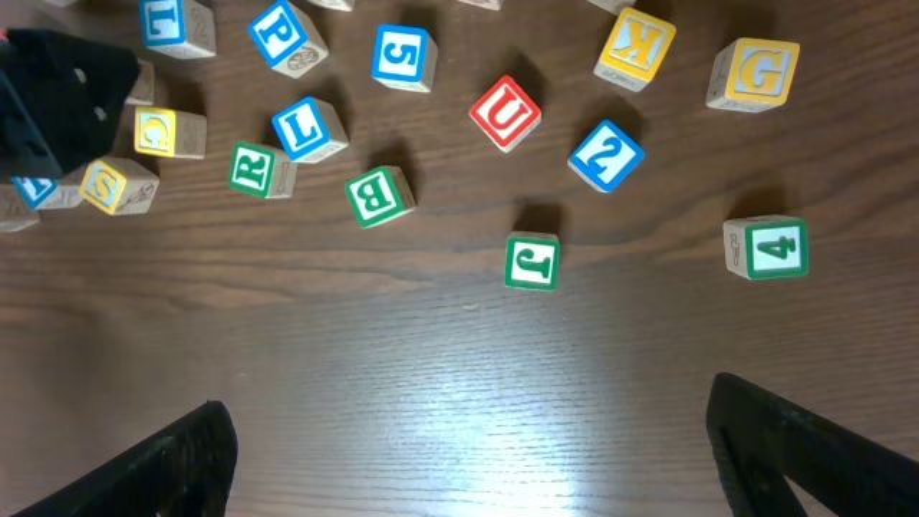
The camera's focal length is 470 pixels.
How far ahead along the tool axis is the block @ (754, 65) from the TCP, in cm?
18.4 centimeters along the approach axis.
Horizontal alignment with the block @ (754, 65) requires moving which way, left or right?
I'm going with right.
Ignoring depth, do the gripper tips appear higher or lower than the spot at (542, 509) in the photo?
In the photo, the gripper tips appear higher than the spot at (542, 509).
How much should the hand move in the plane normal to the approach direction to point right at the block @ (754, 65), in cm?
Move the gripper 15.2 centimeters to the right and 6.2 centimeters up.
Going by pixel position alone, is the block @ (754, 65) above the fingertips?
Yes.
